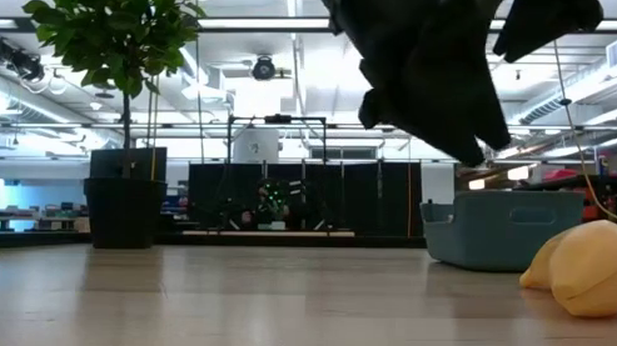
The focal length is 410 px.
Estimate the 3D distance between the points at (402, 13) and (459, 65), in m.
0.057
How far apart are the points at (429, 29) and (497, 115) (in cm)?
6.6
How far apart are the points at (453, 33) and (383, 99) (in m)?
0.092
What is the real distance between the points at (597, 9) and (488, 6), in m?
0.328
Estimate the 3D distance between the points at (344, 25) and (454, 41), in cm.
8.1
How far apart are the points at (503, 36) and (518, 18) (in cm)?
2.2
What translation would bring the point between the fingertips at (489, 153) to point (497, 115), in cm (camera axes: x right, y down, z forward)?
-0.5, -2.1, -2.2
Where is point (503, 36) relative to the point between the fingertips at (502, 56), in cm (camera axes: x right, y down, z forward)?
-1.1, -1.3, -2.6
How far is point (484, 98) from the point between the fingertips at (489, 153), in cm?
4.1
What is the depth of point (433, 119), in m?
0.290
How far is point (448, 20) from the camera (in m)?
0.225
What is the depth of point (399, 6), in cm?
20.8
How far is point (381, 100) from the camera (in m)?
0.315
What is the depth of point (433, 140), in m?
0.286
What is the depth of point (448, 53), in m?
0.244
